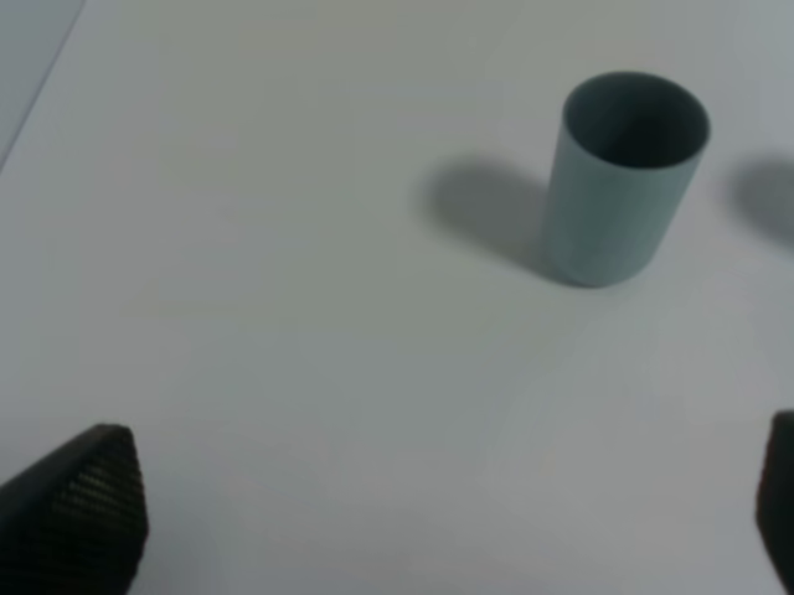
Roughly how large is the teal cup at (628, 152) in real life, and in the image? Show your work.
Actual size ≈ 11.3 cm
Endpoints: (595, 286), (648, 74)
Size in pixels = √((648 − 595)² + (286 − 74)²) = 219 px
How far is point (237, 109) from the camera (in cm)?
51.1
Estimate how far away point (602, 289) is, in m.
0.421
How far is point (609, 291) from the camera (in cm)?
41.9
